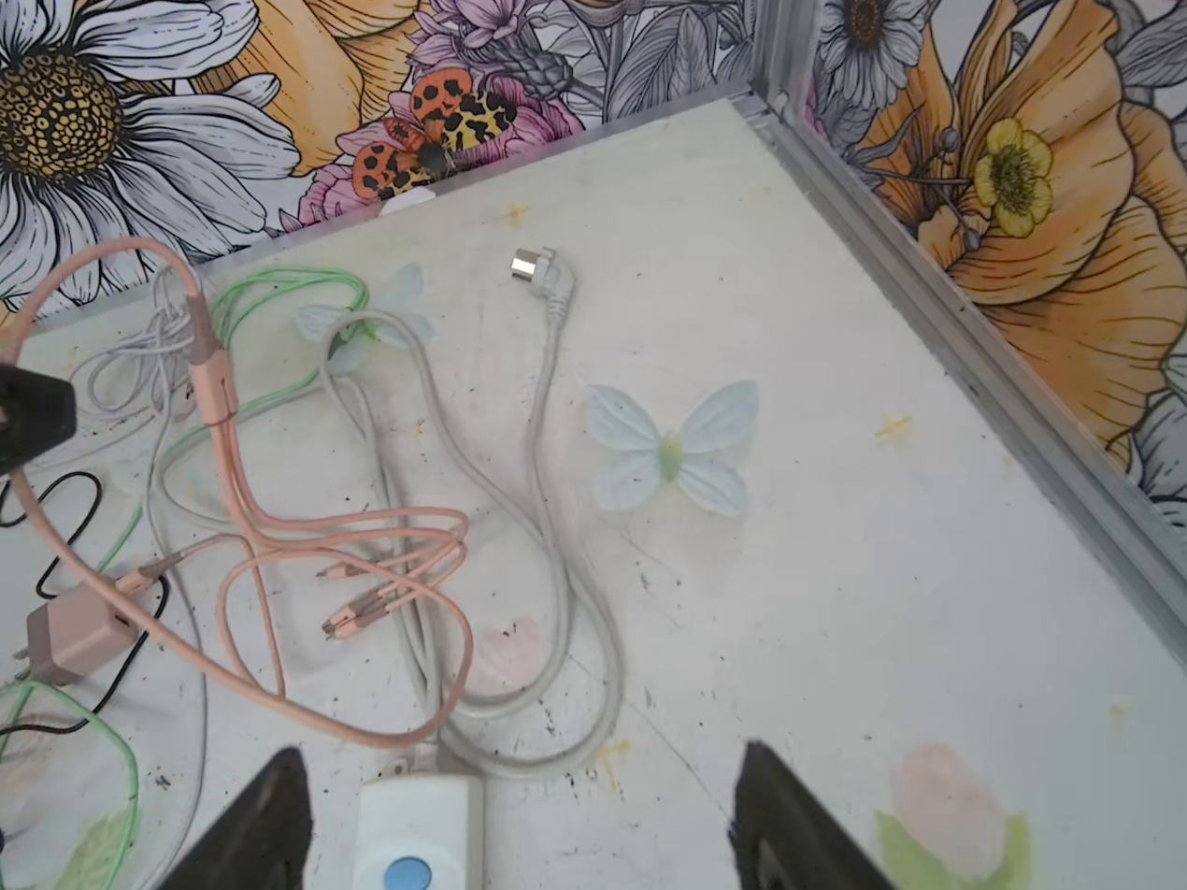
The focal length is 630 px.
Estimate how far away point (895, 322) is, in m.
0.39
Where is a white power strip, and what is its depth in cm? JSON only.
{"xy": [417, 868], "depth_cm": 25.9}
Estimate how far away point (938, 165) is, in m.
0.43
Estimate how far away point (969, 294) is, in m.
0.44
